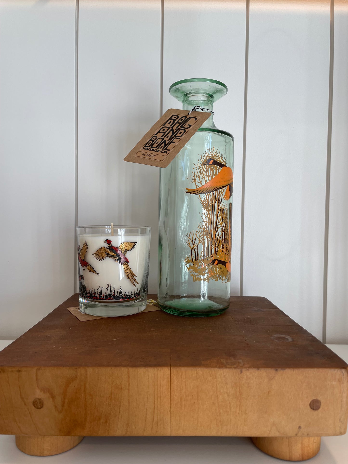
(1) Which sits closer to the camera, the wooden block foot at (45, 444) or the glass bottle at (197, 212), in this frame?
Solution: Closer: the wooden block foot
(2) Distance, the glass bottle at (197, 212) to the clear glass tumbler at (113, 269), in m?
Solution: It comes to 0.12m.
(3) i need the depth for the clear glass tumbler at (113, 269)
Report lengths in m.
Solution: 0.47m or so.
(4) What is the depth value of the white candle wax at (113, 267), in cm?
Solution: Its depth is about 47cm.
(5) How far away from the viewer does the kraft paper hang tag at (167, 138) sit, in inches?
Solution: Maybe 18in.
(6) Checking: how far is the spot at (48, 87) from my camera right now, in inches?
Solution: It's about 25in away.
